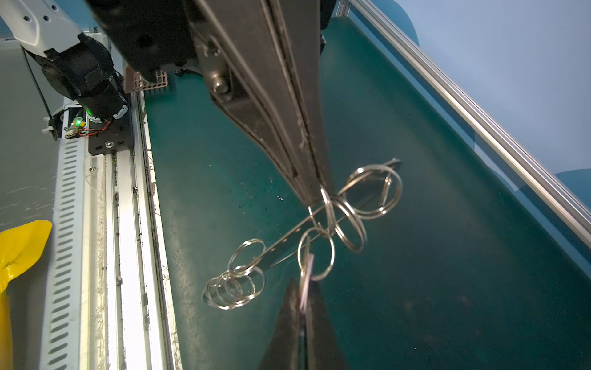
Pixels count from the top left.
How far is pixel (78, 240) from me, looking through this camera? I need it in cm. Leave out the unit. 32.0
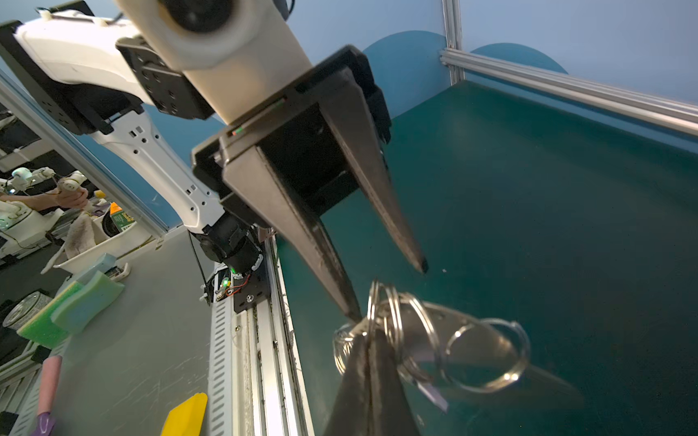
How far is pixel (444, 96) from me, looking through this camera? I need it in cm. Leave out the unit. 81.8
